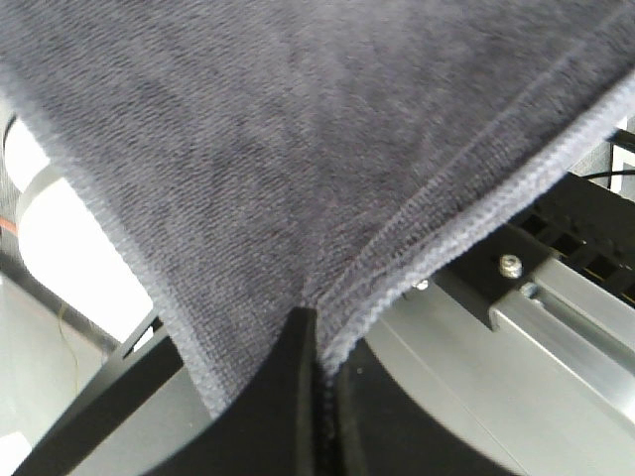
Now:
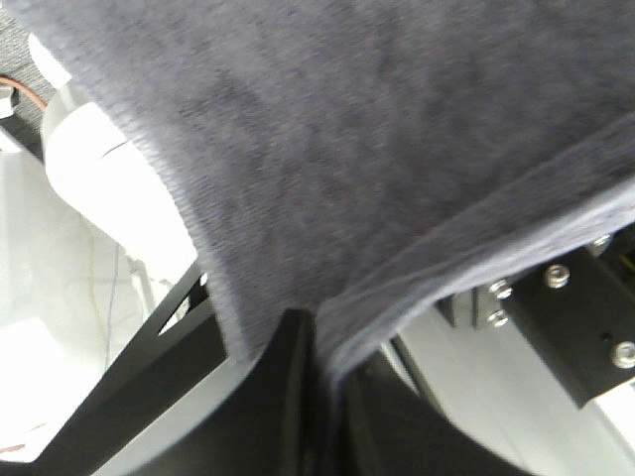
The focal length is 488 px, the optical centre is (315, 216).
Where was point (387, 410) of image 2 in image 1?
on the gripper
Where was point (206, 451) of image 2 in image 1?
on the gripper
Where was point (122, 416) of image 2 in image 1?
[100, 416]
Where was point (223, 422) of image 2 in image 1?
on the gripper
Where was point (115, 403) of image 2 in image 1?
[94, 407]
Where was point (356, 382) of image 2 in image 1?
on the gripper
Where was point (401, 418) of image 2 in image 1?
on the gripper
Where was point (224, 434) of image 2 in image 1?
on the gripper
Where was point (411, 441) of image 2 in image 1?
on the gripper
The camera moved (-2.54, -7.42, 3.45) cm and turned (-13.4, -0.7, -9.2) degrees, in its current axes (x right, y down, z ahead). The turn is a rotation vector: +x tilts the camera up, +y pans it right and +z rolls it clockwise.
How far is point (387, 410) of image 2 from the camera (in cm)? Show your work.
In image 1: it moves with the camera, so can't triangulate
Estimated depth ≈ 7.6 cm
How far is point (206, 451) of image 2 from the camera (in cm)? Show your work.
In image 1: it moves with the camera, so can't triangulate
Estimated depth ≈ 6.3 cm
